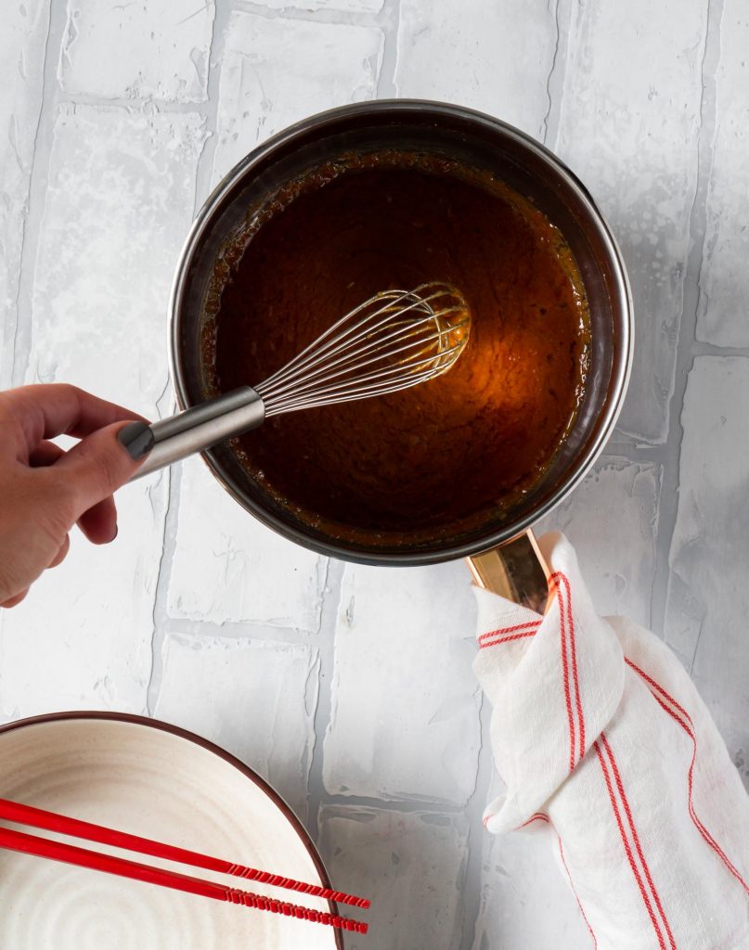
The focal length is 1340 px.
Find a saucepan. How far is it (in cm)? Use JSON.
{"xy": [519, 172], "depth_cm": 52.4}
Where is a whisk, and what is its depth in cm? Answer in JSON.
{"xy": [331, 369], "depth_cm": 53.8}
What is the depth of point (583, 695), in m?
0.534
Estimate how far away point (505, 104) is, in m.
0.591
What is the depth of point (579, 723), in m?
0.535
